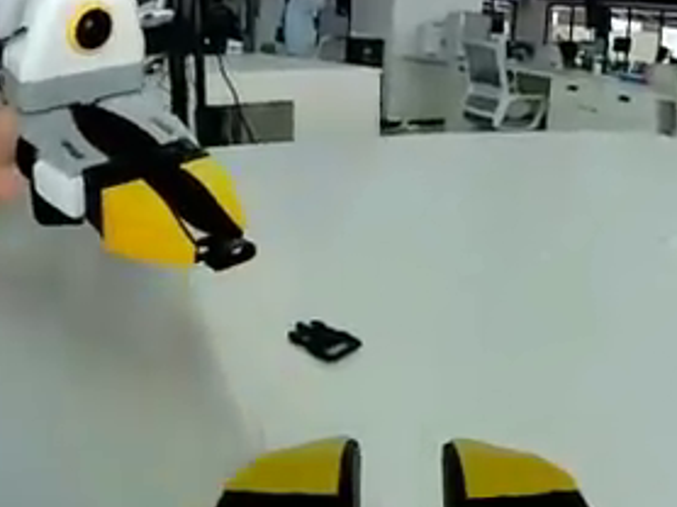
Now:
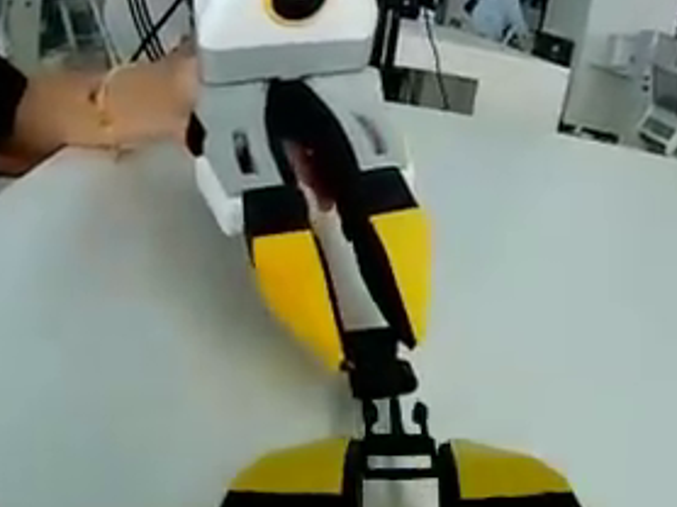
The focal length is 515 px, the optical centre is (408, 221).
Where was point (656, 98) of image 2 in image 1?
[474, 75]
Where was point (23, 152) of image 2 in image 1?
out of view
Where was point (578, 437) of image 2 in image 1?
[402, 424]
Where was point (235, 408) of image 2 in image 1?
[75, 474]
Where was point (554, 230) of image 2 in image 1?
[361, 230]
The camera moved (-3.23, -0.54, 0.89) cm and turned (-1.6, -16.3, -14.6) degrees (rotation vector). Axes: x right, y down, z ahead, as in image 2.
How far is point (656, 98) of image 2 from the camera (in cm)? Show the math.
Match in image 1: (474, 75)
Lens distortion: too large to triangulate
Estimated depth ≈ 315.7 cm
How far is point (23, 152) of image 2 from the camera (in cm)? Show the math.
Match in image 1: out of view, so can't triangulate
Estimated depth ≈ 32.2 cm
